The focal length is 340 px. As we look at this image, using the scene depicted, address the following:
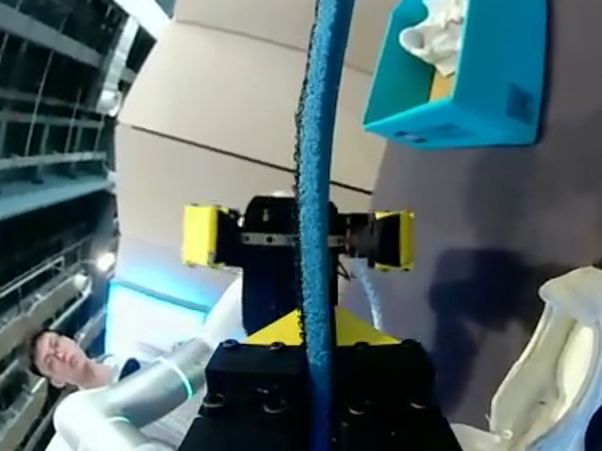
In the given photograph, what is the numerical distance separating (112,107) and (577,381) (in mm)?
6989

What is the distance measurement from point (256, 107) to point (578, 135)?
155.3 centimetres

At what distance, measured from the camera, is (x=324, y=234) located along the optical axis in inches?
3.12

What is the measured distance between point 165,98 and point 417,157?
1.368m

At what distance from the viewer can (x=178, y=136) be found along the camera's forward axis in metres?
1.538

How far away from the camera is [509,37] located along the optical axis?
12.25 inches

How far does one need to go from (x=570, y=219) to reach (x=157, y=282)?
7.050ft

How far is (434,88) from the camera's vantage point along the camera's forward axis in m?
0.656

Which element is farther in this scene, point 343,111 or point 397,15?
point 343,111

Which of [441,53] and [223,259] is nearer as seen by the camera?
[223,259]

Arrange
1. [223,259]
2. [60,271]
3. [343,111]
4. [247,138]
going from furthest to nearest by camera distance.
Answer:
[60,271] > [343,111] > [247,138] > [223,259]

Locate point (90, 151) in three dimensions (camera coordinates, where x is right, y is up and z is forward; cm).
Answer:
(-438.6, 139.5, 588.4)

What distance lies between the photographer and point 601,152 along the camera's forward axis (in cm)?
23.7

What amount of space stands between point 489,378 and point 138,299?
198.7cm

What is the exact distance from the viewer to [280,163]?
162.6cm

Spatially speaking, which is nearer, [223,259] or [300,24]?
[223,259]

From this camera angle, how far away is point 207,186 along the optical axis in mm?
1692

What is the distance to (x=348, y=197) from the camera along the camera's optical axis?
5.536 feet

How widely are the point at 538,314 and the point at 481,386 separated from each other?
12.2 cm

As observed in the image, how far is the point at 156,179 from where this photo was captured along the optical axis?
1685 mm

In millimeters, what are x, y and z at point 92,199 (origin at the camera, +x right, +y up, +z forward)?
(-4616, 447, 6412)

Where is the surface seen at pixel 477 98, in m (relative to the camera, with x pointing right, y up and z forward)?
(0.199, 0.139, 0.322)

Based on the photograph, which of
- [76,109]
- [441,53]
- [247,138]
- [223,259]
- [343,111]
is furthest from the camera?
[76,109]
